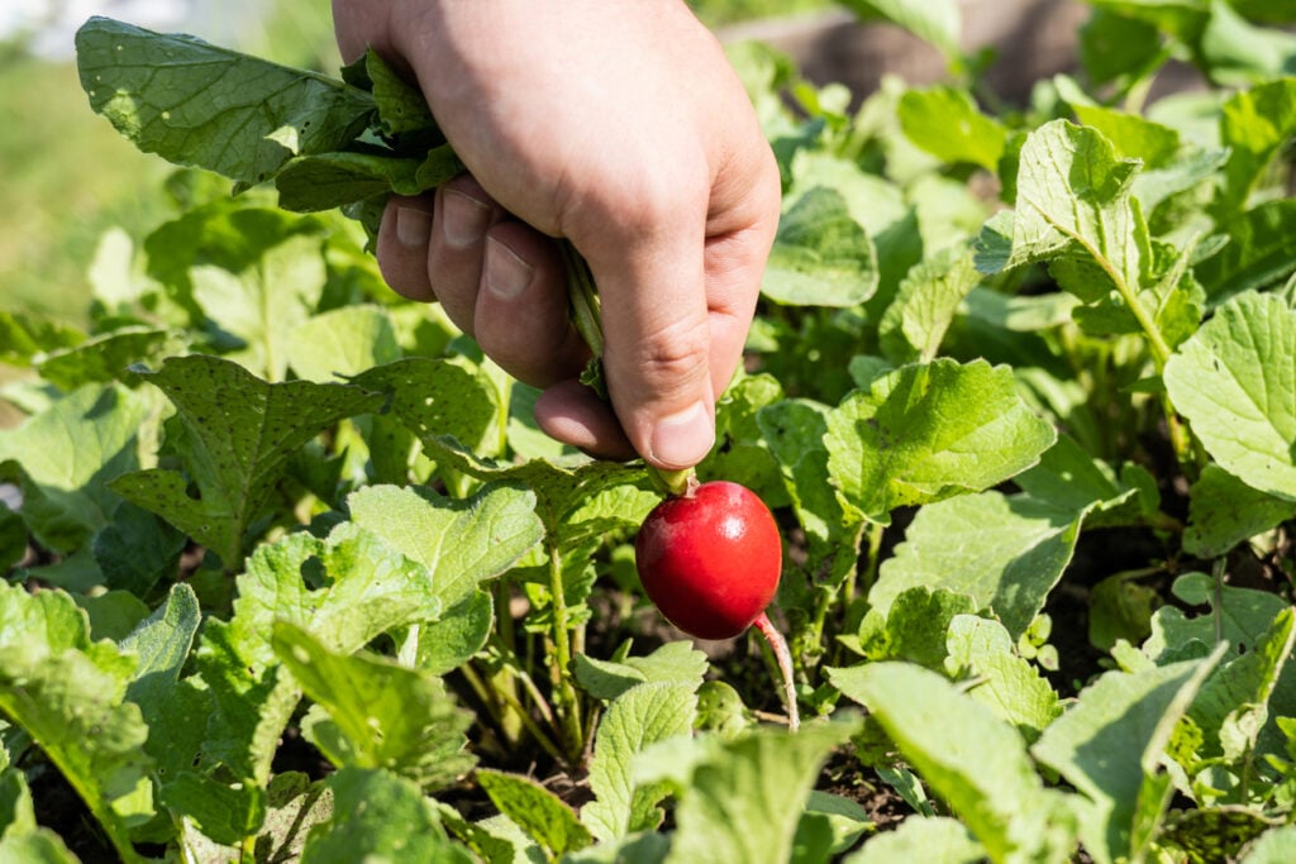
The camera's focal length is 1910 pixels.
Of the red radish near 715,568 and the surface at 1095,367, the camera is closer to the red radish near 715,568.
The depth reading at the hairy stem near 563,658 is 41.7 centimeters.
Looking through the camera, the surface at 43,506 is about 48.8 centimeters away.
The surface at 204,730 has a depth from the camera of 36.9 centimeters.
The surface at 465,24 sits 37.0 centimeters from the camera.
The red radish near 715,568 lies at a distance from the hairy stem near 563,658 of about 4.8 centimeters.
